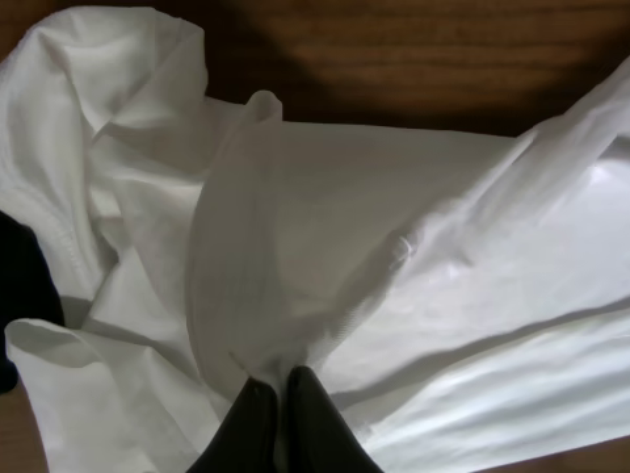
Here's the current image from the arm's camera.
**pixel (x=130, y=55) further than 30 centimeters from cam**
no

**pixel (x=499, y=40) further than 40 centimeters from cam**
no

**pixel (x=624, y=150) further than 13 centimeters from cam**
yes

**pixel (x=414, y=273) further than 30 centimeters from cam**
no

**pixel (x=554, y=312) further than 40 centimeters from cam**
no

